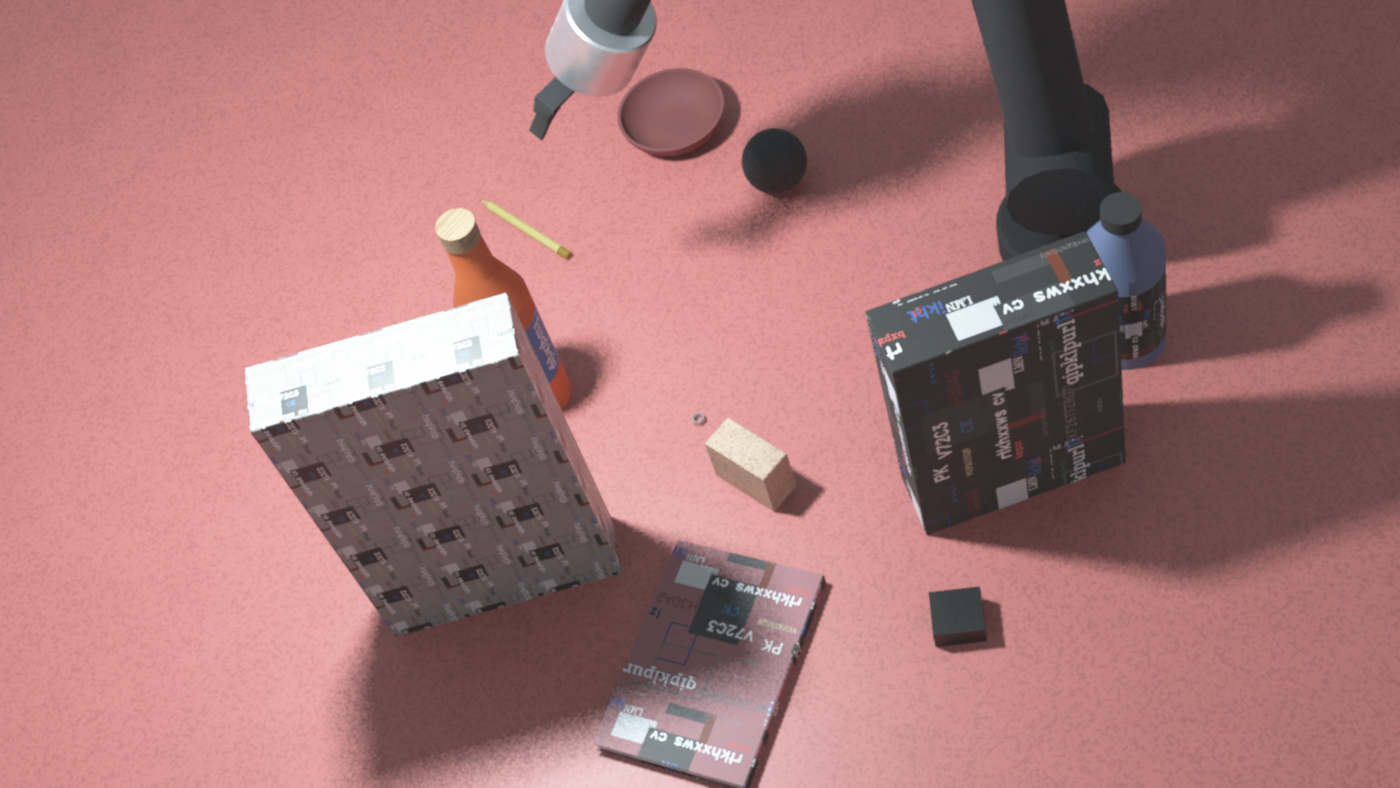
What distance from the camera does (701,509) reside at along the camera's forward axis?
5.211 ft

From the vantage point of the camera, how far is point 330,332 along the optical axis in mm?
1763

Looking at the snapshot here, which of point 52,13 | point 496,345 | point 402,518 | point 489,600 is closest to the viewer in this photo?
point 496,345

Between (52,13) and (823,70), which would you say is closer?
(823,70)

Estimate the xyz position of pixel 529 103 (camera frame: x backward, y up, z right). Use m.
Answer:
(-1.868, 0.270, -0.158)

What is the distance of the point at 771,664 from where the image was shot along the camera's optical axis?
1488 mm

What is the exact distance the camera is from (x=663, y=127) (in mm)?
1813

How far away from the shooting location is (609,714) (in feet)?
4.893

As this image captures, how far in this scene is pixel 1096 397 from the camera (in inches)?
57.10

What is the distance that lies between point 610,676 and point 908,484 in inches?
10.59

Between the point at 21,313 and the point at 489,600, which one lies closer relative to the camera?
the point at 489,600

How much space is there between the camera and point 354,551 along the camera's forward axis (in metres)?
1.470

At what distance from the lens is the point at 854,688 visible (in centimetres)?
147.8

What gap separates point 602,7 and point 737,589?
44.5 centimetres

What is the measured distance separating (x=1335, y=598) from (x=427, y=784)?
0.678 metres

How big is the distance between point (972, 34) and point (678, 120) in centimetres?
27.5

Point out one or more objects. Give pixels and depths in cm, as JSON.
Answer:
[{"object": "box", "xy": [751, 464], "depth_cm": 154.3}, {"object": "bottle", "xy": [1134, 276], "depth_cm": 148.5}]

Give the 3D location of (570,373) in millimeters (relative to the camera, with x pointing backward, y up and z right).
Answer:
(-1687, 17, -109)
